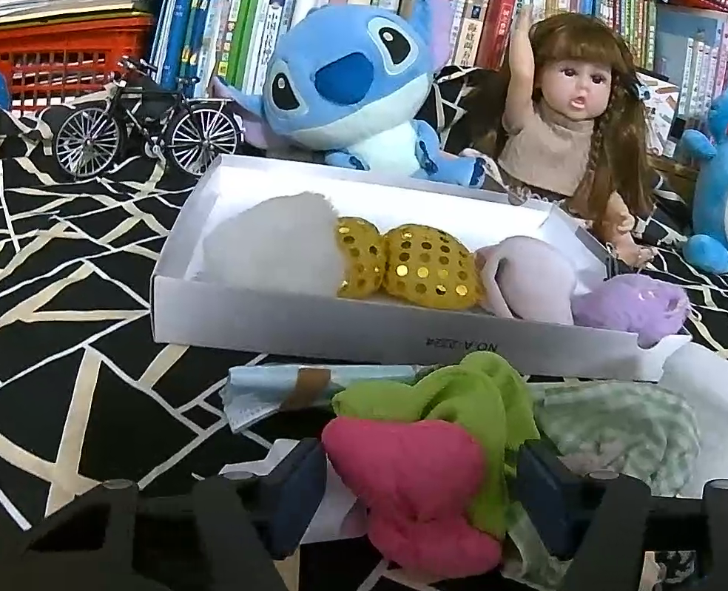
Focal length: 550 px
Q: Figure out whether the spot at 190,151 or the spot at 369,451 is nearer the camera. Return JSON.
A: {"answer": "spot at 369,451"}
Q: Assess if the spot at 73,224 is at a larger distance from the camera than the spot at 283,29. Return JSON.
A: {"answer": false}
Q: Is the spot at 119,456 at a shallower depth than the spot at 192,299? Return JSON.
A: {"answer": true}
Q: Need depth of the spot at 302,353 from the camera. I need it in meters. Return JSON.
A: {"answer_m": 0.263}
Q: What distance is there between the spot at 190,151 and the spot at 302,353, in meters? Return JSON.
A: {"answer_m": 0.298}
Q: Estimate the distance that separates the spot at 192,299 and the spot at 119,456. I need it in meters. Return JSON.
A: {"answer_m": 0.081}
